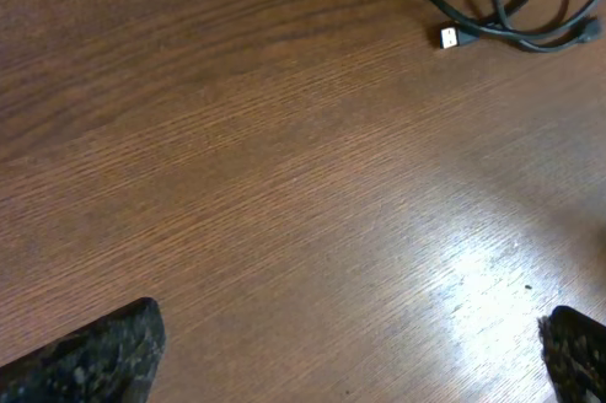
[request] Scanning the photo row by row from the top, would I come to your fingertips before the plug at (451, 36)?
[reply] No.
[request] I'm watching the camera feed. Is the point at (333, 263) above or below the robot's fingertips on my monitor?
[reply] Above.
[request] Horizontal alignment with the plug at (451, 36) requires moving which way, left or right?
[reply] Right.
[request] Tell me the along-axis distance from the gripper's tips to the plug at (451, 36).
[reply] 20.8 cm.
